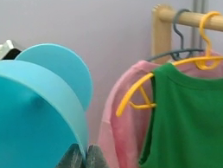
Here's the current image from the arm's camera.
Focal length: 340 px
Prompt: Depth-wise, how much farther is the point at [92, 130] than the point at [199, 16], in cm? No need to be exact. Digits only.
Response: 25

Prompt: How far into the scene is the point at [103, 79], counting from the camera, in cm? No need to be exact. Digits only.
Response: 89

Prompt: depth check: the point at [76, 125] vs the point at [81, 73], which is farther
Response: point at [81, 73]

